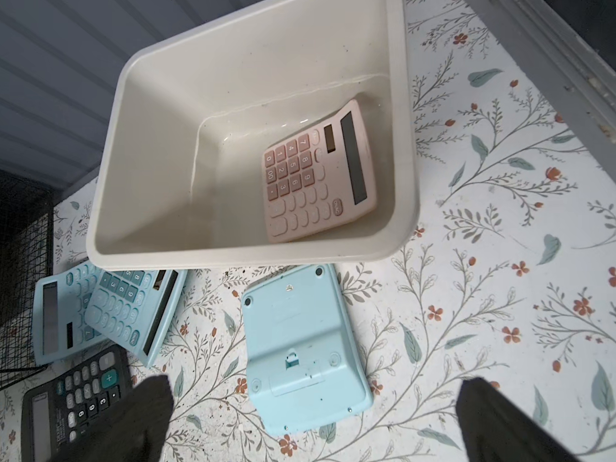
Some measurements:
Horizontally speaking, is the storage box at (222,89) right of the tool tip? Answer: No
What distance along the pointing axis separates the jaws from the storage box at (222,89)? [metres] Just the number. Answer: 0.321
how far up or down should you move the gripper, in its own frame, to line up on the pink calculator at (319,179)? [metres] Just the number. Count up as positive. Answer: -0.029
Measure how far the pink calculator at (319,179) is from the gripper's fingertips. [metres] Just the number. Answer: 0.266
